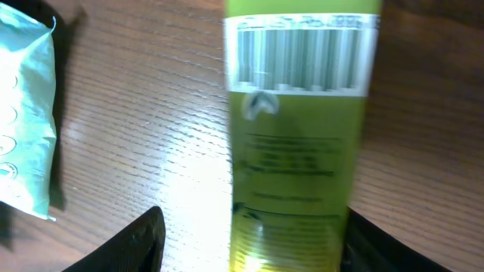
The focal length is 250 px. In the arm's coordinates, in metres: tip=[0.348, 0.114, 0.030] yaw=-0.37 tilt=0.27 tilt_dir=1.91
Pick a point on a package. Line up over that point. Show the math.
Package: at (27, 74)
Going straight down, the gripper lands at: (239, 224)
Gap right in the picture: about -0.110 m
Gap up in the picture: about 0.057 m
Picture right, in the arm's axes = (cos(yaw), sin(yaw)) = (cos(-0.37), sin(-0.37)) = (0.932, -0.362)
Picture up, in the arm's axes = (-sin(yaw), cos(yaw)) = (0.362, 0.932)
Move = gap right * picture right + gap up * picture up = -0.110 * (0.932, -0.362) + 0.057 * (0.362, 0.932) = (-0.082, 0.093) m
New position = tip + move = (0.348, 0.114) + (-0.082, 0.093) = (0.266, 0.207) m
Distance to move = sqrt((-0.082)^2 + 0.093^2) = 0.124 m
Lined up to begin with (within 0.02 m)? 0.124 >= 0.02, so no
